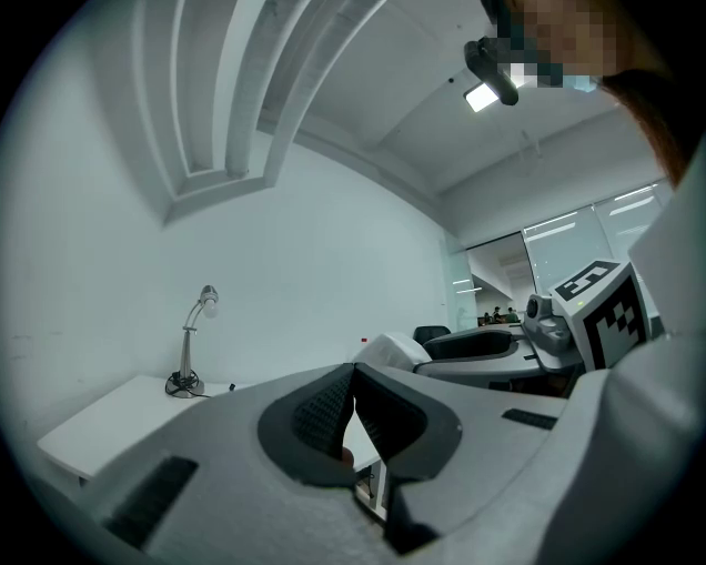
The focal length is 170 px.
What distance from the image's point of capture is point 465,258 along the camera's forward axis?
2203 millimetres

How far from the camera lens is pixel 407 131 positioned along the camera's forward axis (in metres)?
1.63

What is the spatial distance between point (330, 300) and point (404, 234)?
1.01 metres

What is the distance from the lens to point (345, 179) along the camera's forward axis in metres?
1.25

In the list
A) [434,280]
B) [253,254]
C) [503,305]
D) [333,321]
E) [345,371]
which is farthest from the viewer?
[503,305]

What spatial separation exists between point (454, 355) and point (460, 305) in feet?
7.04

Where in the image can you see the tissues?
[391, 347]

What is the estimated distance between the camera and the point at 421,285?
1.52 metres

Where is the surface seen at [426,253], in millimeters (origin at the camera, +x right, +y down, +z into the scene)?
(791, -310, 1699)

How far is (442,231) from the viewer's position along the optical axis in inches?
81.45

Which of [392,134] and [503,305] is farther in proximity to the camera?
[503,305]

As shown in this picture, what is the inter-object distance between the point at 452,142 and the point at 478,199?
966mm

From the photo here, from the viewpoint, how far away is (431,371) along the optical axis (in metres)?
0.11

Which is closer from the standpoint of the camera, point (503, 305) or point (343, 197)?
point (343, 197)

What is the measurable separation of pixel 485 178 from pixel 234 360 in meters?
3.60

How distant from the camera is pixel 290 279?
2.853 ft

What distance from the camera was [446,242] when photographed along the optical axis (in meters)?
2.07

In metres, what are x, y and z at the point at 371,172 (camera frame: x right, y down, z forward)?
(0.205, -1.229, 1.670)
